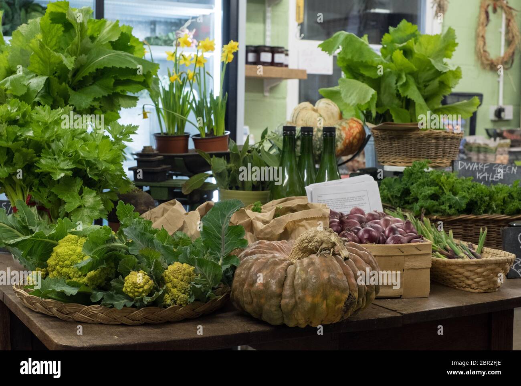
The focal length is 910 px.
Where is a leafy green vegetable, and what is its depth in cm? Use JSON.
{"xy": [396, 76], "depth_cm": 337.6}
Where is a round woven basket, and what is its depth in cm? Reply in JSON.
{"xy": [119, 314], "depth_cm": 208.4}
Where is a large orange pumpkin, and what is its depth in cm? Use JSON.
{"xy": [303, 280], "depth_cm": 206.7}
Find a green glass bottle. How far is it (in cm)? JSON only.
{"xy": [288, 168], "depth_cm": 279.6}
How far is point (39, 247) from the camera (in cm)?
219.7
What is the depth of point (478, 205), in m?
2.832
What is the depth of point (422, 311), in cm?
225.8
